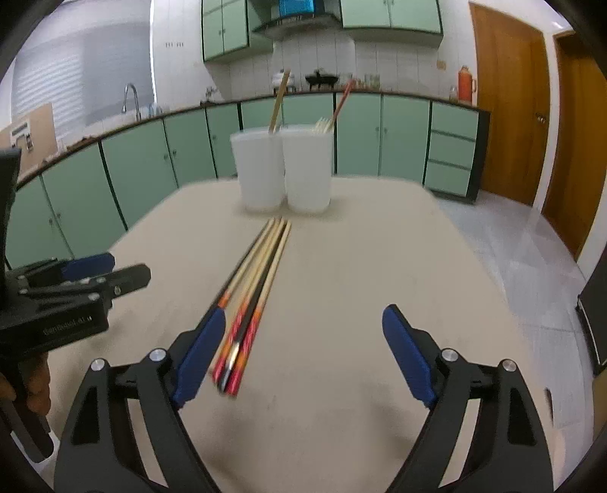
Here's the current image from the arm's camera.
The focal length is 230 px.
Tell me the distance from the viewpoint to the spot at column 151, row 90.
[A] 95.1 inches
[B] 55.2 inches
B
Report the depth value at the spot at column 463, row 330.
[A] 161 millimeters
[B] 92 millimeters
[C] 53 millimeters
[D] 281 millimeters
A
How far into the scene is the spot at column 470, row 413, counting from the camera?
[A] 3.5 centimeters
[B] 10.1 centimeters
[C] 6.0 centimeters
B
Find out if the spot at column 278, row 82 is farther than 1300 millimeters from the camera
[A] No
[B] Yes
B
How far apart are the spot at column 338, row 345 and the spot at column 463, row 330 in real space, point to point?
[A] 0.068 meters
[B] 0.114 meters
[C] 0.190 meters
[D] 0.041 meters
B
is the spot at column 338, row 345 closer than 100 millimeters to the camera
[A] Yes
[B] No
B
